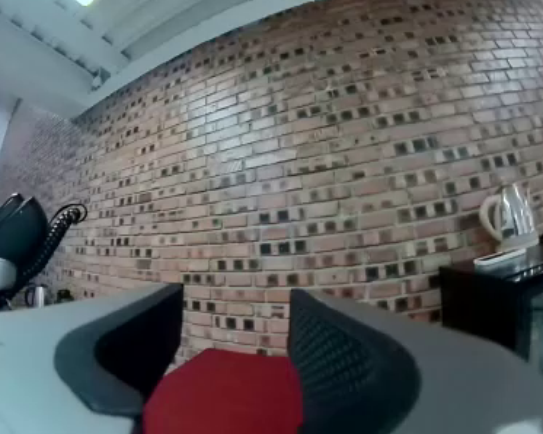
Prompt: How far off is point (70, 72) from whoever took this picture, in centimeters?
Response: Approximately 142.3 cm.

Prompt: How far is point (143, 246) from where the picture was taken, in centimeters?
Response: Approximately 112.1 cm.

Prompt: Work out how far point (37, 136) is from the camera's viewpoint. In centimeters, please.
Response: Approximately 209.9 cm.

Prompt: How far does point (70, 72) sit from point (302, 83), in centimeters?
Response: Approximately 247.4 cm.

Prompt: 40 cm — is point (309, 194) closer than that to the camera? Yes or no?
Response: No.

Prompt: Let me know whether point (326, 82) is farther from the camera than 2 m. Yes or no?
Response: No.

